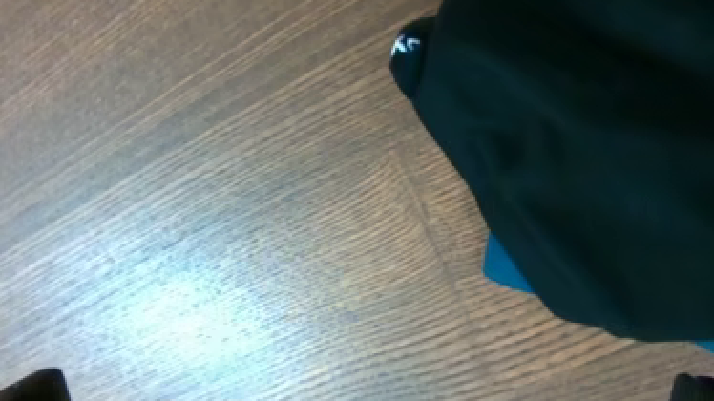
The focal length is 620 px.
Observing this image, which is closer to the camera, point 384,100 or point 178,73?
point 384,100

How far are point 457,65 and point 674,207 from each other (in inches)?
3.13

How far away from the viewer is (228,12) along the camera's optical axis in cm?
26.5

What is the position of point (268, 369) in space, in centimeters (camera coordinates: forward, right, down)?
(26.8, -3.7, 7.1)

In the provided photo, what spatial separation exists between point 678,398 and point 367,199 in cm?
16.4

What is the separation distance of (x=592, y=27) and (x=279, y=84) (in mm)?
126

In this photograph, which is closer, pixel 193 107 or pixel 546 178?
pixel 546 178

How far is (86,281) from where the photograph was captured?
0.301 metres

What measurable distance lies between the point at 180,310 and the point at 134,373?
0.133 ft

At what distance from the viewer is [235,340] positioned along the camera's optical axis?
0.894 feet

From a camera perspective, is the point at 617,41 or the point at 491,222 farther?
the point at 491,222

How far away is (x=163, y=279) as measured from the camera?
0.285m

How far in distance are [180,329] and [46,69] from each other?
0.465 feet

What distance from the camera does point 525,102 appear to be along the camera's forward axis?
0.626ft

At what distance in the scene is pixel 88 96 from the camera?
11.60 inches

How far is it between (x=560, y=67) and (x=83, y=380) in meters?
0.260

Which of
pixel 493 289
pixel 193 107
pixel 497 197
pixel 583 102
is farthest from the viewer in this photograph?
pixel 193 107

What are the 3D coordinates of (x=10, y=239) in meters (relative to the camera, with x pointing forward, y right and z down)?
(0.317, -0.173, 0.019)

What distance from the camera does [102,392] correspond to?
0.987 ft

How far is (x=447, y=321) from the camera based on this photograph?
0.238 meters

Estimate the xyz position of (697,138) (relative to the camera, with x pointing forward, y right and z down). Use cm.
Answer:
(17.9, 10.2, -1.9)

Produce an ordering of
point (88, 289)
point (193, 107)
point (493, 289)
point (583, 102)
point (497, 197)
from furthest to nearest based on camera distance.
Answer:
point (88, 289), point (193, 107), point (493, 289), point (497, 197), point (583, 102)

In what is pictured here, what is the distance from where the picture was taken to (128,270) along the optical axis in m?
0.292
